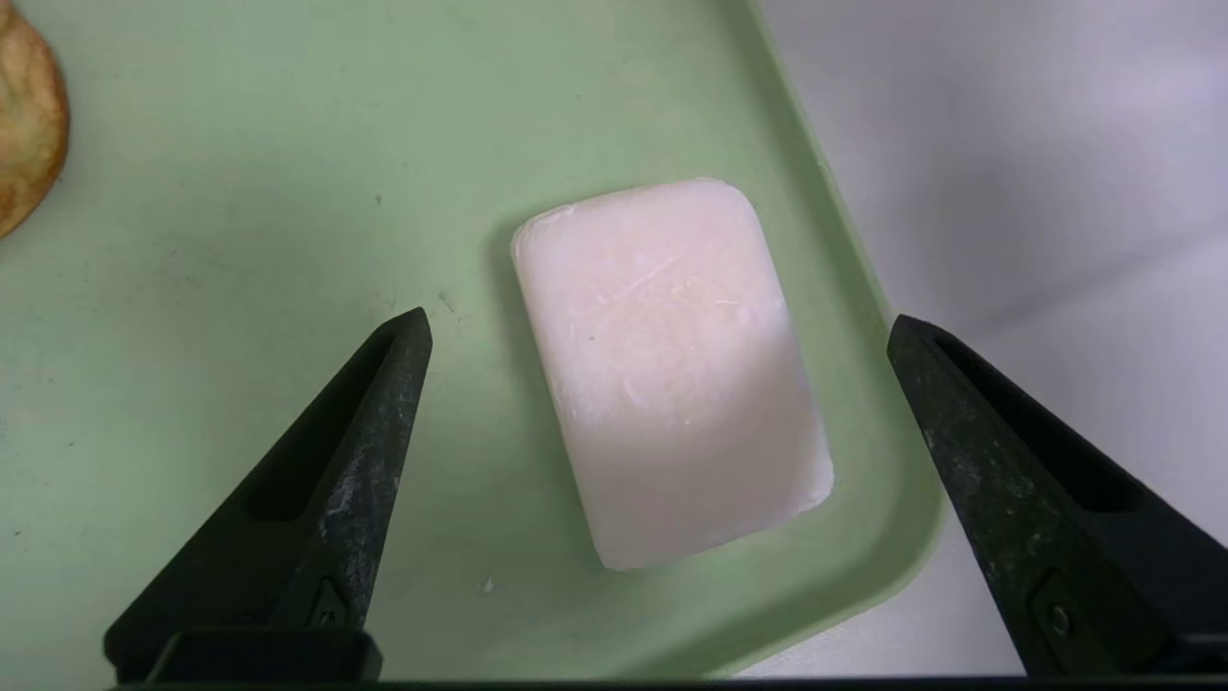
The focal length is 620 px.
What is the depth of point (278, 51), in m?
0.17
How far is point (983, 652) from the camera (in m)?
0.17
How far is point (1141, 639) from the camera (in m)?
0.06
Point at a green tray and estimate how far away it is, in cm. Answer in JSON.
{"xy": [191, 240], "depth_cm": 15.9}
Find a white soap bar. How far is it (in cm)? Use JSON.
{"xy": [672, 369], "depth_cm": 14.2}
